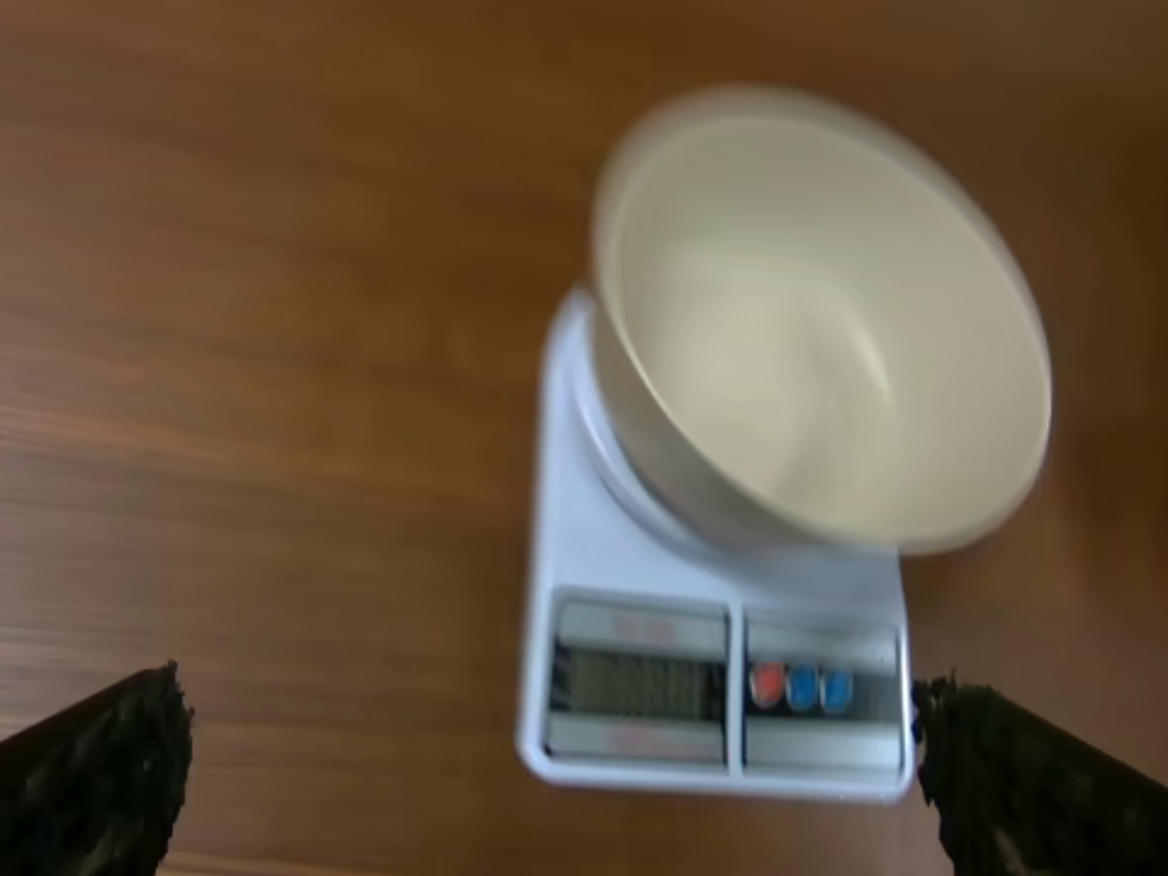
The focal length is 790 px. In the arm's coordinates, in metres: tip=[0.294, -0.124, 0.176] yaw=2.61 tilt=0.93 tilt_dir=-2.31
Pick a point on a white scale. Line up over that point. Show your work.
White scale: at (714, 658)
Spot straight below the gripper: (411, 775)
Error right in the image ≈ 0.102 m
Error up in the image ≈ 0.041 m
Image right, in the arm's axes = (cos(yaw), sin(yaw)) = (cos(2.61), sin(2.61)) = (-0.862, 0.507)
Image up, in the arm's axes = (-sin(yaw), cos(yaw)) = (-0.507, -0.862)
Move = error right × image right + error up × image up = 0.102 × (-0.862, 0.507) + 0.041 × (-0.507, -0.862) = (-0.109, 0.016) m
New position = tip + move = (0.294, -0.124) + (-0.109, 0.016) = (0.185, -0.108) m
Length of the move = √((-0.109)² + 0.016²) = 0.110 m
Lined up already (within 0.02 m)? 0.110 ≥ 0.02, so no
